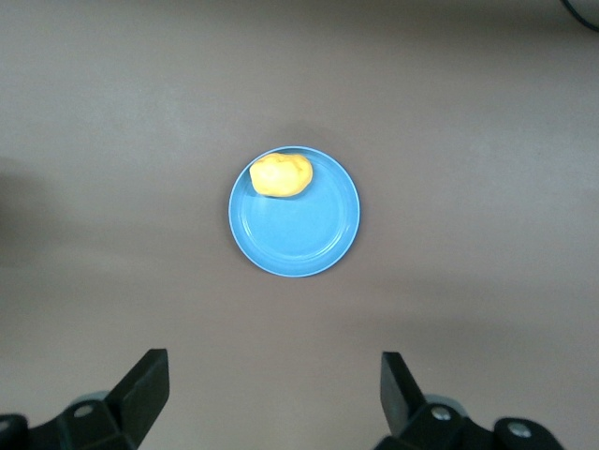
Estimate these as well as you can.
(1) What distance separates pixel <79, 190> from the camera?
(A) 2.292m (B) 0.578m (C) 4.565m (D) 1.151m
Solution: (B)
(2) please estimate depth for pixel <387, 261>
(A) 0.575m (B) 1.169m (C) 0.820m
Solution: (A)
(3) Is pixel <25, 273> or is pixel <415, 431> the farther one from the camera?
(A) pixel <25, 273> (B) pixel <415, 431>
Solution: (A)
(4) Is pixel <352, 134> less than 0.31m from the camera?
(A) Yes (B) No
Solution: (B)
